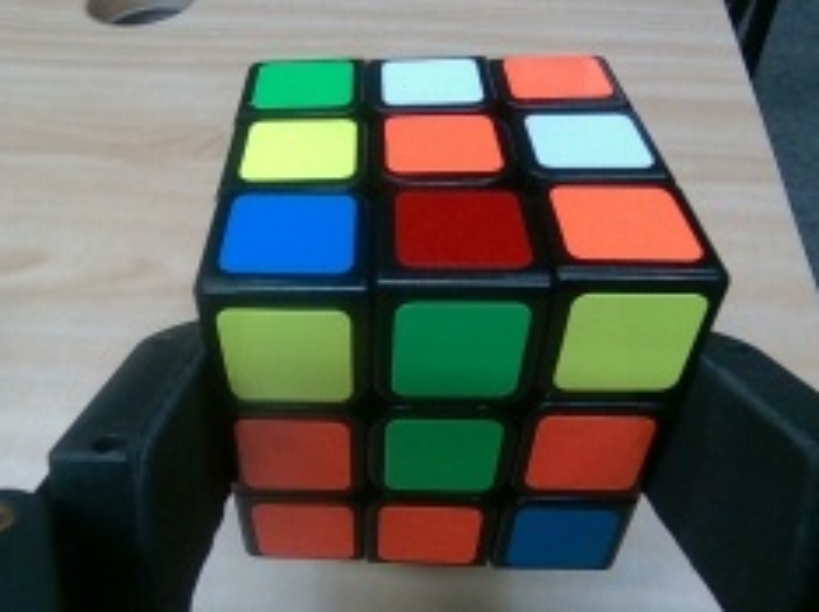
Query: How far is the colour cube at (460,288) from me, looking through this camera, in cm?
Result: Around 7.7 cm
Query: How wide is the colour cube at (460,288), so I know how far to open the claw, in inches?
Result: Around 2.1 in
